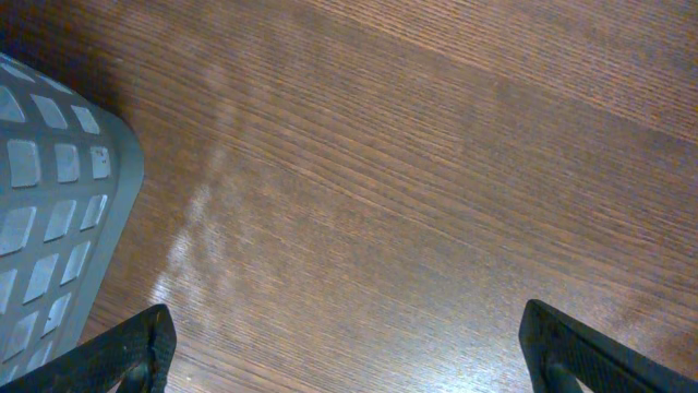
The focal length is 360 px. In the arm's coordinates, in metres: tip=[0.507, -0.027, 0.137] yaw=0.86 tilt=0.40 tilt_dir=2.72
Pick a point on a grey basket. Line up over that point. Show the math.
Grey basket: at (71, 154)
Spot straight below the gripper: (373, 232)
Gap right in the image ≈ -0.149 m
Gap up in the image ≈ 0.047 m
Image right, in the arm's axes = (cos(yaw), sin(yaw)) = (cos(0.86), sin(0.86)) = (0.652, 0.758)
Image up, in the arm's axes = (-sin(yaw), cos(yaw)) = (-0.758, 0.652)
Move = gap right × image right + gap up × image up = -0.149 × (0.652, 0.758) + 0.047 × (-0.758, 0.652) = (-0.133, -0.082) m
New position = tip + move = (0.507, -0.027) + (-0.133, -0.082) = (0.374, -0.109) m
Distance to move = √((-0.133)² + (-0.082)²) = 0.156 m
Lined up to begin with (within 0.02 m)? 0.156 ≥ 0.02, so no
